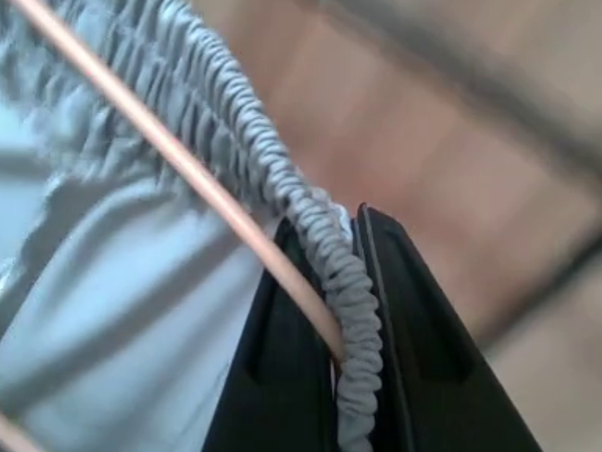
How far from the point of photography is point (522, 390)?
768 millimetres

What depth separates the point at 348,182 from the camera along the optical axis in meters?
0.675

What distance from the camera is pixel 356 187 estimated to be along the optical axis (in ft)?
2.216

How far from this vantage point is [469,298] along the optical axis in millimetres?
711
